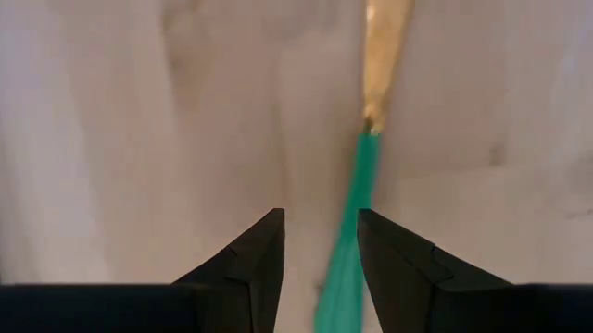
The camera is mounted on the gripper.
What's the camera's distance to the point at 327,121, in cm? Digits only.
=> 12.7
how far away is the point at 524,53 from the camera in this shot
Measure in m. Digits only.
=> 0.117
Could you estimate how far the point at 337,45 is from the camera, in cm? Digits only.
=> 12.2
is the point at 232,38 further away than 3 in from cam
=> yes
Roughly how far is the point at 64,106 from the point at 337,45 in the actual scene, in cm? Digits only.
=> 12.4
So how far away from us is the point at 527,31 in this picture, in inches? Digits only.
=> 4.6
